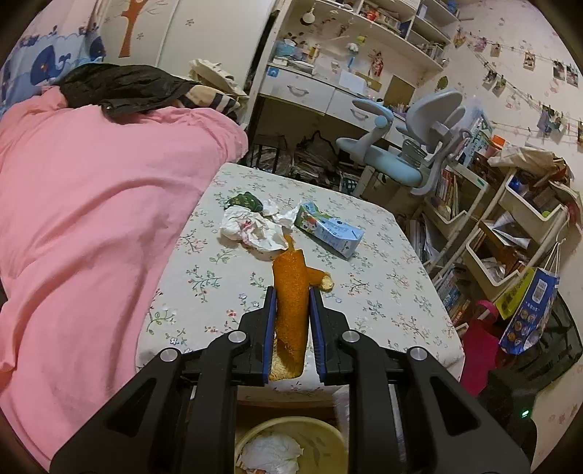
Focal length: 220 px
Q: whether point (167, 200) is farther from the viewer than point (481, 202)
Yes or no?
A: no
Q: Would point (184, 182) be farther from the viewpoint than point (325, 155)? Yes or no?
A: no
Q: From the camera's point of view, is point (284, 209) or point (443, 187) farther away?
A: point (443, 187)
Q: In this image, is point (353, 115) over 2.9 m away from the camera? Yes or no?
A: no
